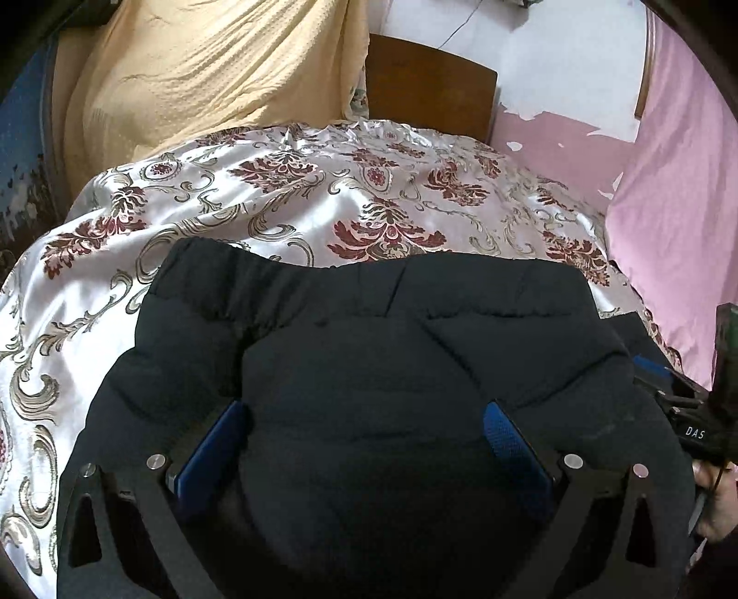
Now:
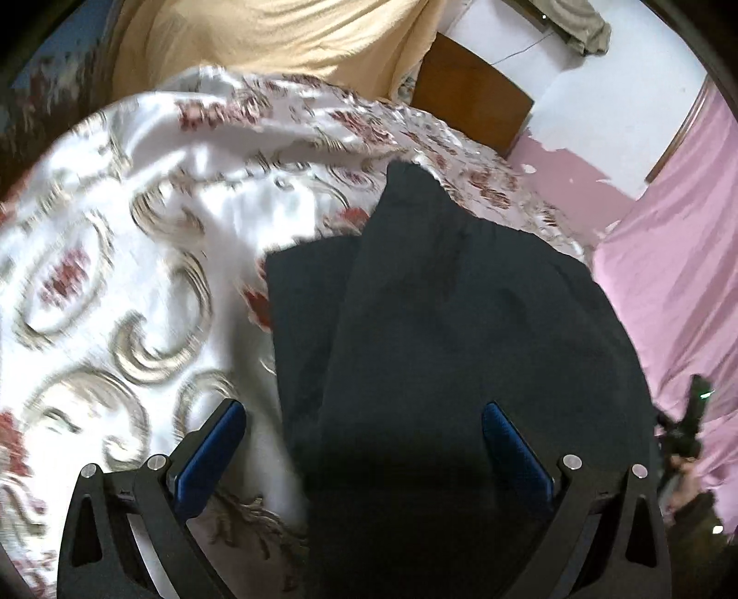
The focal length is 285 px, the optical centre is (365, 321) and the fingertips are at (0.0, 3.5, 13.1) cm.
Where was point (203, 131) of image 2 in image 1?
[66, 272]
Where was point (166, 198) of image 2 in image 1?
[32, 370]
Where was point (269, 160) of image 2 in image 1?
[133, 273]
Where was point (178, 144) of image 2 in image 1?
[54, 293]
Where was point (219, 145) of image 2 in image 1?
[87, 277]
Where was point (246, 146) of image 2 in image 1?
[105, 271]
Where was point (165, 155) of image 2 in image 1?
[46, 309]
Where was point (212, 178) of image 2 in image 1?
[79, 319]
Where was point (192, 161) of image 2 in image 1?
[64, 308]
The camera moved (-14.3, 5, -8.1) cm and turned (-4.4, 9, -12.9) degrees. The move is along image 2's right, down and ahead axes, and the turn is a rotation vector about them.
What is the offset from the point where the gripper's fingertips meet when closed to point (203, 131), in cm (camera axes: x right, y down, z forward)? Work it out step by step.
In image 1: (66, 272)
Lens distortion: too large to triangulate
Depth: about 18.0 cm
Right of the camera: about -14.4 cm
Down from the camera: about -16.9 cm
Offset = (right, down, depth) - fingertips = (-14.4, -16.9, 18.0) - (0.0, 3.5, 13.1) = (-14.4, -20.4, 4.9) cm
Between the fingers? no
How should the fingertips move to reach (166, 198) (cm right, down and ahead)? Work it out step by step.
In image 1: (32, 370)
Lens distortion: too large to triangulate
Depth: about 13.8 cm
Right of the camera: about -12.9 cm
Down from the camera: about -7.9 cm
Offset = (right, down, depth) - fingertips = (-12.9, -7.9, 13.8) - (0.0, 3.5, 13.1) = (-12.9, -11.4, 0.7) cm
Between the fingers? no
